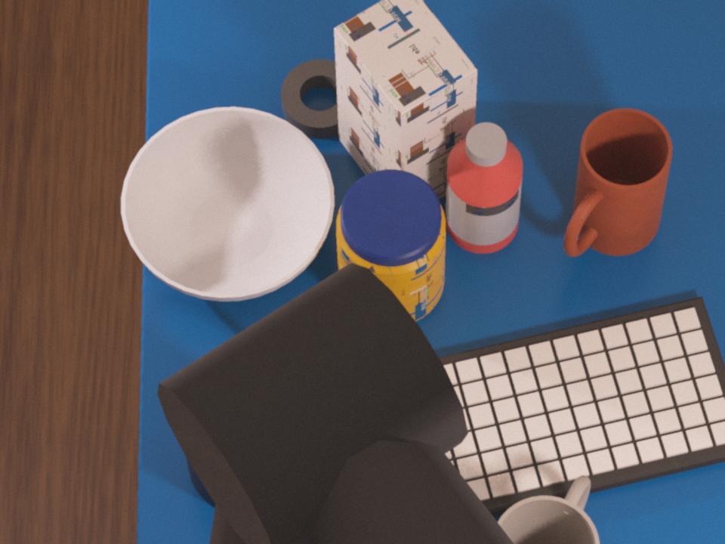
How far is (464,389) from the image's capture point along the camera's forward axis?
2118mm

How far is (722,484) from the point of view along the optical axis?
82.72 inches

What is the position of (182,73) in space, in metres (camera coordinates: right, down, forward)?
(-0.144, -0.158, 2.257)

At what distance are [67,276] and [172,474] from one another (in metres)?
1.080

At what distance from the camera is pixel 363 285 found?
1.285 metres

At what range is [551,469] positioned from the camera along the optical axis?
2.090 m

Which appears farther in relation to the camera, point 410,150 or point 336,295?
point 410,150

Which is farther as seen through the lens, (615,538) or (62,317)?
(62,317)

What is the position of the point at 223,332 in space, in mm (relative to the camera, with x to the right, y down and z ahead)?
(-106, 46, 2160)

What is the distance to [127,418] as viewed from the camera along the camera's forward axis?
10.136 feet

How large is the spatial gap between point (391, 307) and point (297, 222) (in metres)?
0.918

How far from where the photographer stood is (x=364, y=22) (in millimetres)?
2073

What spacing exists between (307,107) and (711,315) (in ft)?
1.163

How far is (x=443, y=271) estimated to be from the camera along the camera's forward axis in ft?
7.019

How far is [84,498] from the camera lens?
10.007 feet

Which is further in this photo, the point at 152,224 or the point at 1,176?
the point at 1,176

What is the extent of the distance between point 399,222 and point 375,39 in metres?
0.135
